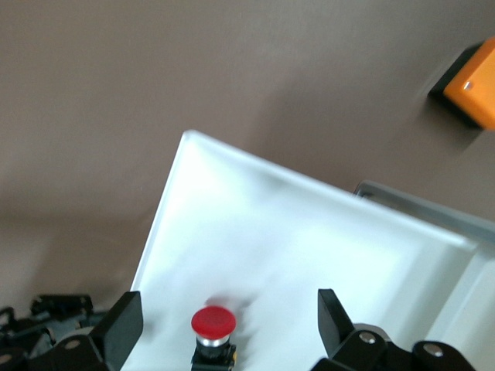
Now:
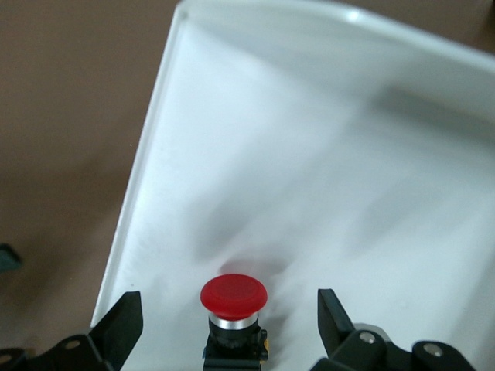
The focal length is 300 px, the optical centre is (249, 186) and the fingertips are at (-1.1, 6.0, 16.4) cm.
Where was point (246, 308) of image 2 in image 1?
[221, 331]
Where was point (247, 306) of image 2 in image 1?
[222, 329]
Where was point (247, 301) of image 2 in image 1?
[223, 326]
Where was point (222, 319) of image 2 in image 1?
[205, 338]
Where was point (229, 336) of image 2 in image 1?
[209, 349]
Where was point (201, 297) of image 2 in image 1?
[191, 322]
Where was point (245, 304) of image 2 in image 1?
[221, 328]
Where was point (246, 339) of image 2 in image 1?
[220, 352]
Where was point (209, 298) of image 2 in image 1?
[197, 323]
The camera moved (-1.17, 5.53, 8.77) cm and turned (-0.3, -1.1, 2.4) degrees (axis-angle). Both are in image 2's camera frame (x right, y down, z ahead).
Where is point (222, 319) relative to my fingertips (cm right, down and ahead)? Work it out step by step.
Same point in image 1: (205, 338)
Lens distortion: small, but the shift is too small to rely on once the turn is undone
Depth by eye ≈ 17.0 cm
Right of the camera = (x - centre x) * depth / focal length = (222 - 249) * 17.0 / 300 = -1.5 cm
Down from the camera = (y - centre y) * depth / focal length = (319 - 186) * 17.0 / 300 = 7.5 cm
From the fingertips = (right, down, depth) - fingertips = (-1.5, 7.5, 17.0) - (-1.1, 6.0, 16.4) = (-0.4, 1.5, 0.6) cm
Between the fingers? maybe
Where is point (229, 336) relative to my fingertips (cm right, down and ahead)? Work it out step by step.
Same point in image 1: (209, 349)
Lens distortion: small, but the shift is too small to rely on once the turn is undone
Depth by eye ≈ 17.2 cm
Right of the camera = (x - centre x) * depth / focal length = (229 - 249) * 17.2 / 300 = -1.1 cm
Down from the camera = (y - centre y) * depth / focal length = (336 - 186) * 17.2 / 300 = 8.6 cm
From the fingertips = (right, down, depth) - fingertips = (-1.1, 8.6, 17.2) - (-1.1, 6.0, 16.4) = (0.0, 2.6, 0.8) cm
Between the fingers? no
